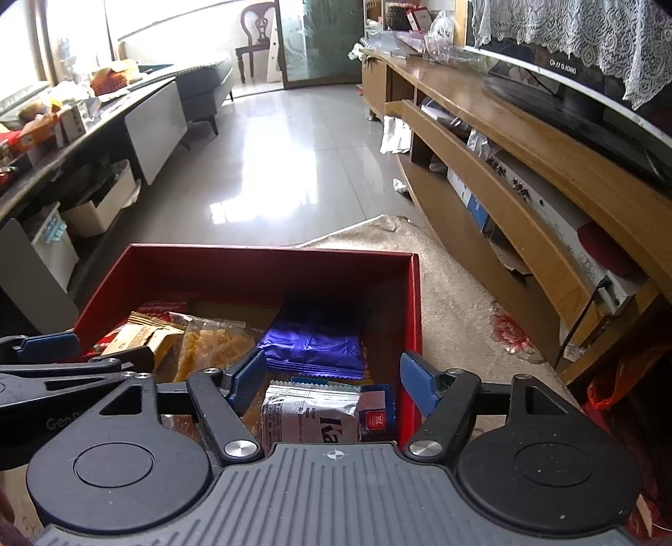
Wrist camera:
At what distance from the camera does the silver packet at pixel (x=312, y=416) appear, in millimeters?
157 mm
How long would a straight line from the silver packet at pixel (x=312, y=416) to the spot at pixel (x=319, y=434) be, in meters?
0.011 m
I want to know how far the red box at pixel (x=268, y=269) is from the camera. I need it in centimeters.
25.1 cm
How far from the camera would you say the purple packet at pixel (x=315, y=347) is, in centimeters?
20.1 cm
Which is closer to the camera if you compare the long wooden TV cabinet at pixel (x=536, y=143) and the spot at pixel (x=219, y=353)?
the spot at pixel (x=219, y=353)
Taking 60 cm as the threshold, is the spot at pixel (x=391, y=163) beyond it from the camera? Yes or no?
yes
